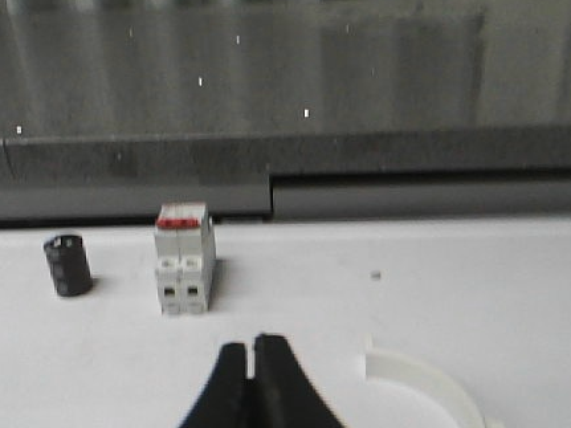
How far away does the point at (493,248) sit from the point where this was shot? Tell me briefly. I'd estimate 21.8 inches.
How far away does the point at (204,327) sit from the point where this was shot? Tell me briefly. I'd estimate 18.7 inches.
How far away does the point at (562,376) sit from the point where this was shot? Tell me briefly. I'd estimate 16.7 inches.
